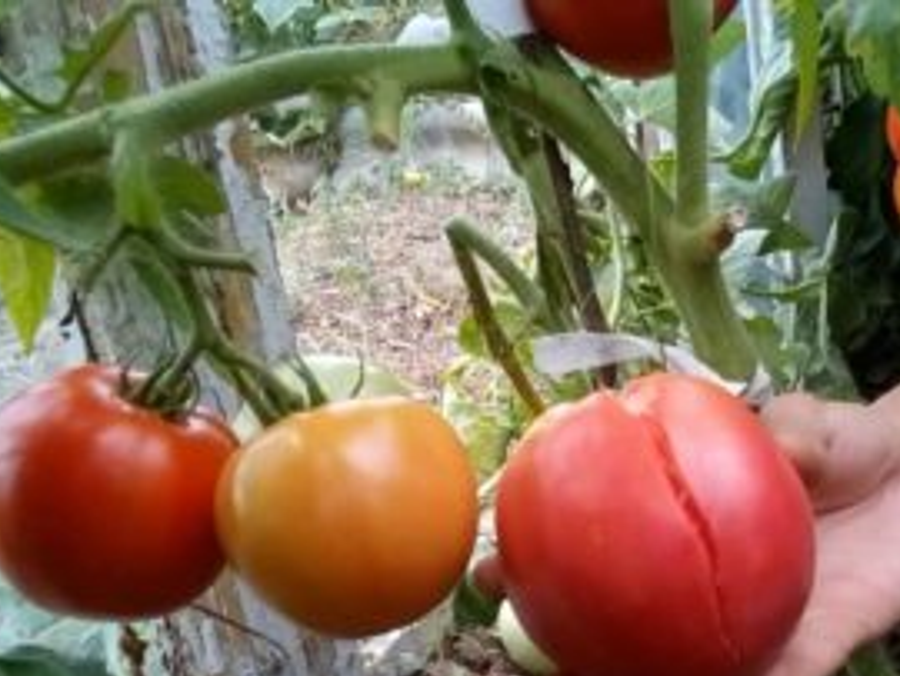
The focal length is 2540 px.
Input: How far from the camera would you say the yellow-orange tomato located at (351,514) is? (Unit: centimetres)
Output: 77.0 centimeters.
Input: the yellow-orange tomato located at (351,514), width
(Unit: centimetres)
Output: 7.9 centimeters.
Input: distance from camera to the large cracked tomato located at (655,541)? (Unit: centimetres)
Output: 77.7 centimeters.
